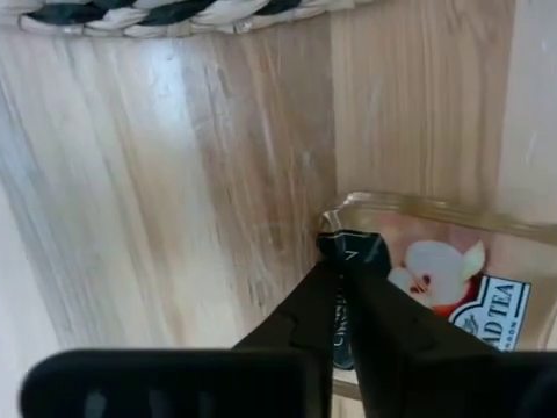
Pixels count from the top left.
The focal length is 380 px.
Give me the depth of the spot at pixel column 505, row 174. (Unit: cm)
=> The spot at pixel column 505, row 174 is at a depth of 8.6 cm.
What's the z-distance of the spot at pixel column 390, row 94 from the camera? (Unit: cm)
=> The distance from the camera to the spot at pixel column 390, row 94 comes out to 8.0 cm.
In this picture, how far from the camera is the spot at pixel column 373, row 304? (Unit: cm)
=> The distance from the camera to the spot at pixel column 373, row 304 is 7.5 cm.
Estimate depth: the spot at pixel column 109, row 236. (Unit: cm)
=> The depth of the spot at pixel column 109, row 236 is 9.2 cm.
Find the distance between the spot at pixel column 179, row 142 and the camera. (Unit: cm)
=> The spot at pixel column 179, row 142 has a depth from the camera of 8.4 cm.
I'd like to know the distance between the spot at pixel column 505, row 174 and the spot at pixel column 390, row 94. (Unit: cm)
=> From the spot at pixel column 505, row 174 to the spot at pixel column 390, row 94 it is 3.5 cm.
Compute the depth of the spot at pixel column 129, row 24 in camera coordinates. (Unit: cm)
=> The image puts the spot at pixel column 129, row 24 at a depth of 7.5 cm.
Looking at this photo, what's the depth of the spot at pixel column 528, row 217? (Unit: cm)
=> The z-distance from the camera to the spot at pixel column 528, row 217 is 9.0 cm.
